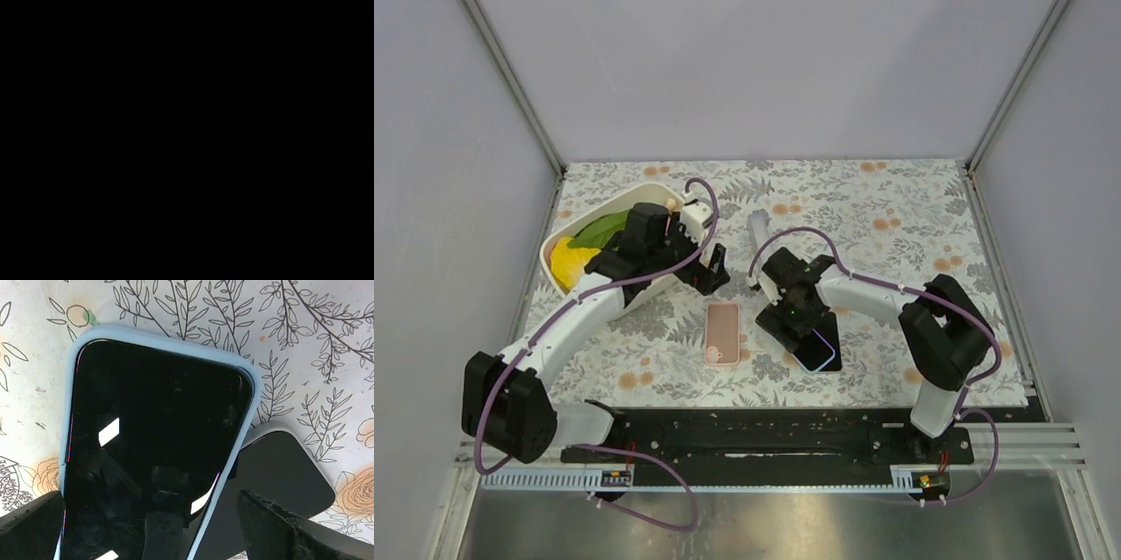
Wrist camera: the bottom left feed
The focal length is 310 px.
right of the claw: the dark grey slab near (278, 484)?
Yes.
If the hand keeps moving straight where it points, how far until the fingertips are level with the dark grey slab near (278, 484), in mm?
12
